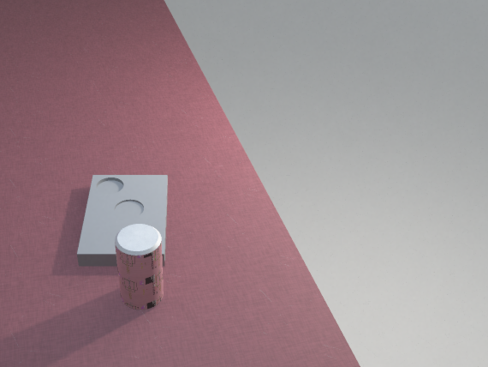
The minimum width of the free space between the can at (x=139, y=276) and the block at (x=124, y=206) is 3 centimeters.
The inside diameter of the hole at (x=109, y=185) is 5 centimeters.
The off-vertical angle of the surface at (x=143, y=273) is 0°.
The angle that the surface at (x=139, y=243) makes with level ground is 0°.
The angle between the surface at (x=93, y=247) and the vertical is 90°.
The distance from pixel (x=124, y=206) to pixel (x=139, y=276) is 23 centimeters.
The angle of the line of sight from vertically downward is 53°.
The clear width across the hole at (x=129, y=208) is 5 centimeters.
